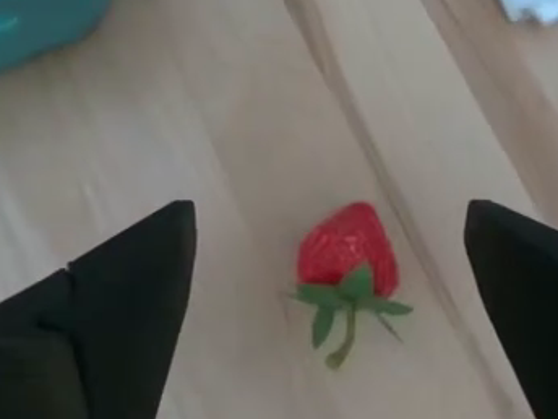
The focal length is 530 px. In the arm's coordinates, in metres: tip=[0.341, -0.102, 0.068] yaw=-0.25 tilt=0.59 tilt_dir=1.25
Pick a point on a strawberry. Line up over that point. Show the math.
Strawberry: at (346, 259)
Going straight down, the gripper lands at: (315, 238)
Error right in the image ≈ 0.009 m
Error up in the image ≈ -0.006 m
Image right, in the arm's axes = (cos(yaw), sin(yaw)) = (cos(-0.25), sin(-0.25)) = (0.969, -0.247)
Image up, in the arm's axes = (-sin(yaw), cos(yaw)) = (0.247, 0.969)
Move = error right · image right + error up · image up = 0.009 · (0.969, -0.247) + (-0.006) · (0.247, 0.969) = (0.007, -0.008) m
New position = tip + move = (0.341, -0.102) + (0.007, -0.008) = (0.348, -0.110) m
Length of the move = √(0.007² + (-0.008)²) = 0.011 m
Lined up already (within 0.02 m)? 0.011 < 0.02, so yes
